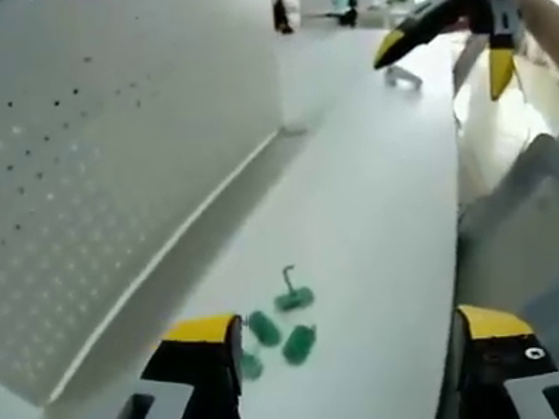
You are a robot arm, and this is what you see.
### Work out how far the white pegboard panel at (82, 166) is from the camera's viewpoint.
It's about 0.284 m away.

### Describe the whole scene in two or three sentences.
A long white work surface runs away from the camera beside a pale panel dotted with holes. A few small green objects lie on the surface between black and yellow gripper fingers. Another black and yellow gripper reaches in at the upper right, near a small pale object.

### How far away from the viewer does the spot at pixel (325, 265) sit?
The spot at pixel (325, 265) sits about 0.369 m away.

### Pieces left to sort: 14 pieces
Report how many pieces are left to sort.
There are 14 pieces left to sort.

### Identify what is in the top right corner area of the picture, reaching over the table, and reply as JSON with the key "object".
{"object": "black gripper with yellow fingertips"}

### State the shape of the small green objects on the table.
Short, rounded cylinders

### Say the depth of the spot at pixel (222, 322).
Around 0.105 m.

